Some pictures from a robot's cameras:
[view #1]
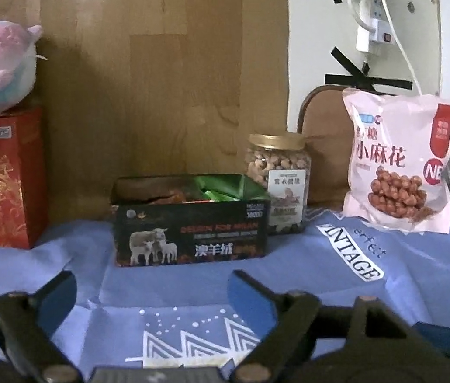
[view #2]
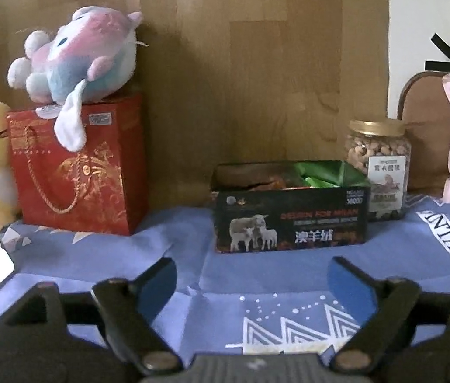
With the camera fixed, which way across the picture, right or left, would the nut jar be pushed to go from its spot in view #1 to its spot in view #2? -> right
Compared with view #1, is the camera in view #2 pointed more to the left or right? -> left
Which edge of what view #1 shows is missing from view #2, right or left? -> right
